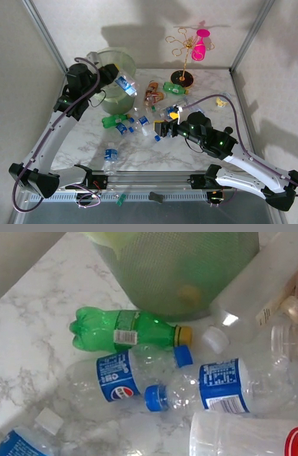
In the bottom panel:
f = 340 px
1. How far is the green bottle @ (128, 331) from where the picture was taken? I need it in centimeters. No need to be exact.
~43 cm
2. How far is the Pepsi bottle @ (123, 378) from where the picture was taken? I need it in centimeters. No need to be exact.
~40 cm
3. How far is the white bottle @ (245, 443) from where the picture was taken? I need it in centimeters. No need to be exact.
~31 cm
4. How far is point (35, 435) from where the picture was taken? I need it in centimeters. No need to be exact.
~41 cm
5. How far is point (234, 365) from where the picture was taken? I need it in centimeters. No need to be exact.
~35 cm
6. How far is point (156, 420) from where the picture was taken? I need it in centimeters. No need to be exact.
~41 cm
